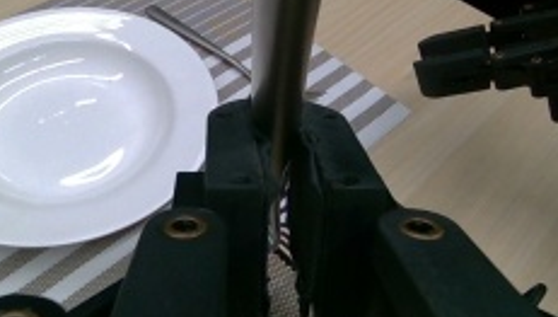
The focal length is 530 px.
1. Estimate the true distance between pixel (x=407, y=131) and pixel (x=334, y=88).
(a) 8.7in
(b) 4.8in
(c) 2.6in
c
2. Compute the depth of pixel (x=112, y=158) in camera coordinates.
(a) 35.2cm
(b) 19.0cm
a
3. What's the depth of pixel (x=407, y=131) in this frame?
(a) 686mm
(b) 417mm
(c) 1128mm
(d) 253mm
b
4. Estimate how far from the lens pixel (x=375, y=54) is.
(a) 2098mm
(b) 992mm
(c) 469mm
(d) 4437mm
c
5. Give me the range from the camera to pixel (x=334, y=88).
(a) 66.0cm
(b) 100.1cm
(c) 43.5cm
c
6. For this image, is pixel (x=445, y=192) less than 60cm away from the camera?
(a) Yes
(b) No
a
